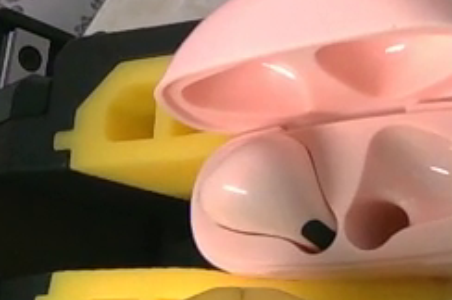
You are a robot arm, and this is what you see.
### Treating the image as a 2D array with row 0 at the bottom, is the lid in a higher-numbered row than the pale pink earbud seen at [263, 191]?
yes

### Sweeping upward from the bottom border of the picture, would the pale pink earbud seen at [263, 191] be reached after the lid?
no

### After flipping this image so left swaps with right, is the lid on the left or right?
left

